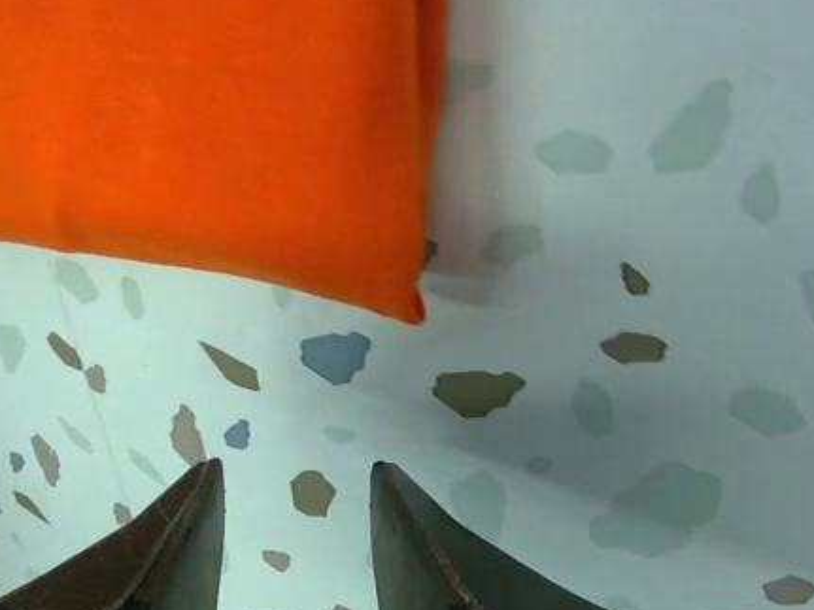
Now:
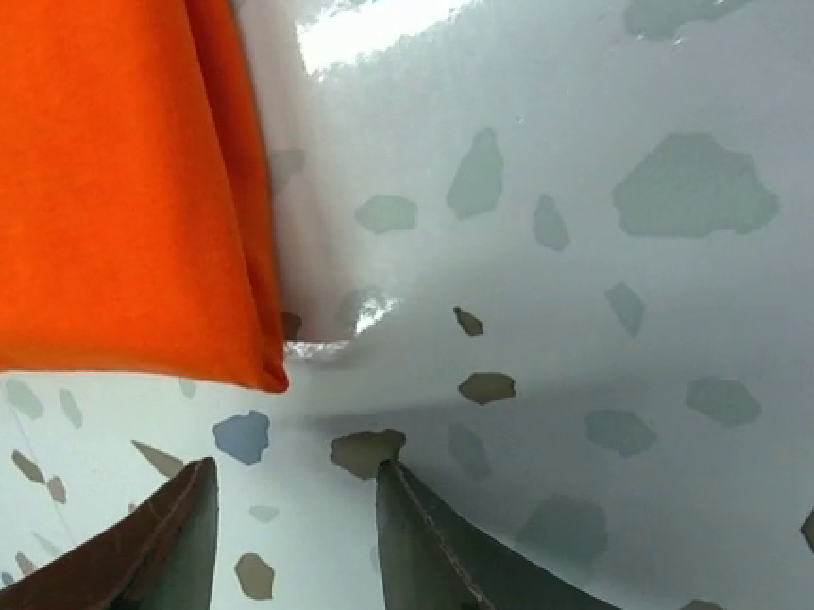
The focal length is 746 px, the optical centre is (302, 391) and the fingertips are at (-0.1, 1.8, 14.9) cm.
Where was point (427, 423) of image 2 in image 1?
[554, 373]
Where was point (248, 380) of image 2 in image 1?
[388, 309]
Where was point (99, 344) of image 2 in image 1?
[226, 248]
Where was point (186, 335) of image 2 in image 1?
[335, 253]
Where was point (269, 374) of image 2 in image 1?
[413, 306]
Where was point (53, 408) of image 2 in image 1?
[111, 295]
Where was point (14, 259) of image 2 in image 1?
[136, 137]
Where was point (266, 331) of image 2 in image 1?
[418, 260]
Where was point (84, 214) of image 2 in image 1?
[240, 101]
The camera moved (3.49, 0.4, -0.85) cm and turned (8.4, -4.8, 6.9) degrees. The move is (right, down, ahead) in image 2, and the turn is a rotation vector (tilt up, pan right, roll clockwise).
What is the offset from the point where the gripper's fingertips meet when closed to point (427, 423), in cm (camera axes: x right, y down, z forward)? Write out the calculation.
Match in image 1: (554, 373)
Lens distortion: small
With the camera's turn undone = (554, 373) rotated by (-8.4, 4.8, -6.9) degrees = (630, 449)
Shift in x = 630 - 427 = 203 px
Pixels from centre = 630 - 302 = 328 px
Depth = (focal length · move right - pixels from centre · move ahead) / shift = (746 · 3.49 - 328 · (-0.85)) / 203 = (2603.54 - (-278.8)) / 203 = 2882.34 / 203 = 14.2 cm
Right of the camera = (x - centre x) · depth / focal length = (427 - 302) · 14.2 / 746 = 2.4 cm
Down from the camera = (y - centre y) · depth / focal length = (423 - 391) · 14.2 / 746 = 0.6 cm
Offset = (right, down, depth) - fingertips = (2.4, 0.6, 14.2) - (-0.1, 1.8, 14.9) = (2.5, -1.2, -0.7) cm
Between the fingers? maybe
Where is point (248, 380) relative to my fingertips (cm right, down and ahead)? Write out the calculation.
Match in image 1: (388, 309)
Lens distortion: small
With the camera's turn undone = (388, 309) rotated by (-8.4, 4.8, -6.9) degrees = (447, 405)
Shift in x = 447 - 248 = 199 px
Pixels from centre = 447 - 302 = 145 px
Depth = (focal length · move right - pixels from centre · move ahead) / shift = (746 · 3.49 - 145 · (-0.85)) / 199 = (2603.54 - (-123.25)) / 199 = 2726.79 / 199 = 13.7 cm
Right of the camera = (x - centre x) · depth / focal length = (248 - 302) · 13.7 / 746 = -1.0 cm
Down from the camera = (y - centre y) · depth / focal length = (380 - 391) · 13.7 / 746 = -0.2 cm
Offset = (right, down, depth) - fingertips = (-1.0, -0.2, 13.7) - (-0.1, 1.8, 14.9) = (-0.9, -2.0, -1.2) cm
Between the fingers? no
